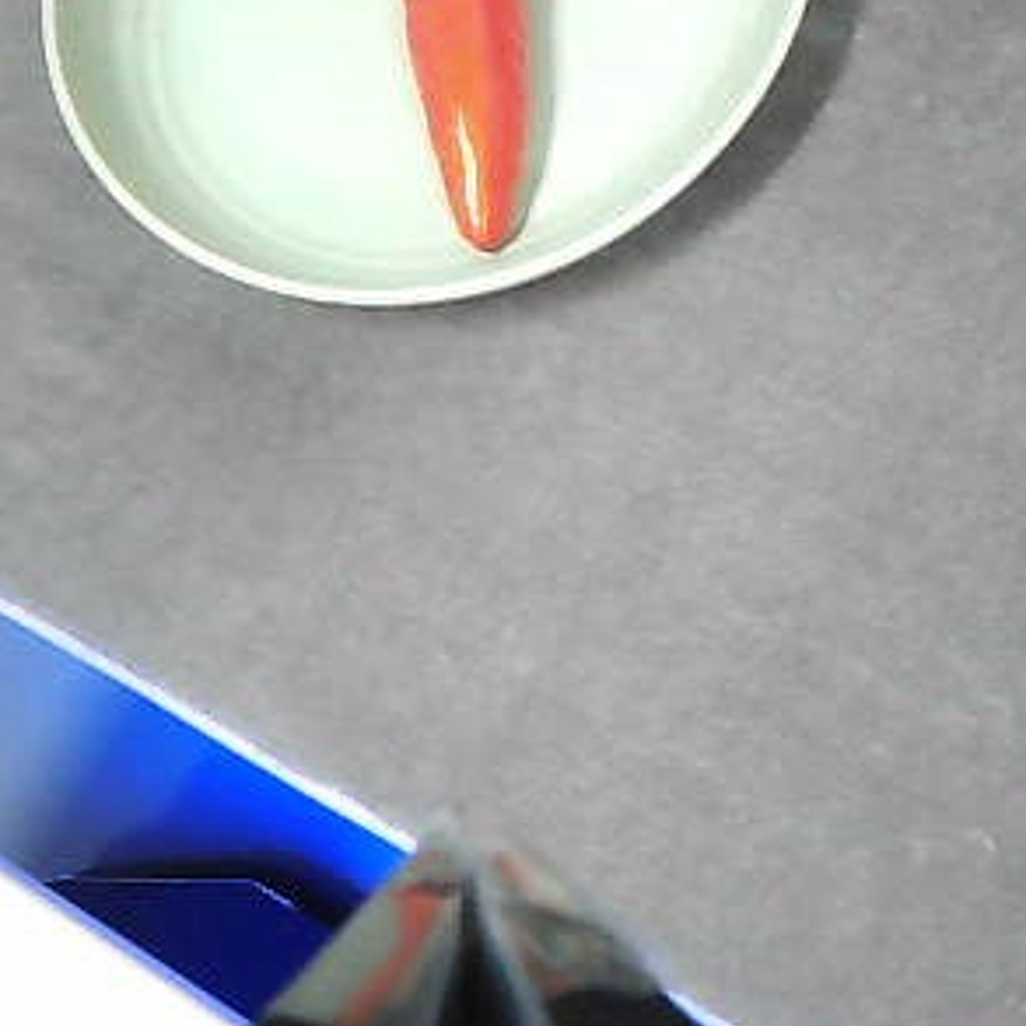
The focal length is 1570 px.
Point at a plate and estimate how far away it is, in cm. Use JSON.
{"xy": [222, 26], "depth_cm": 42.1}
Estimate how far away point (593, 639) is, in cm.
35.7
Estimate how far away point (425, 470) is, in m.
0.38
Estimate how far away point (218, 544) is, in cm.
38.0
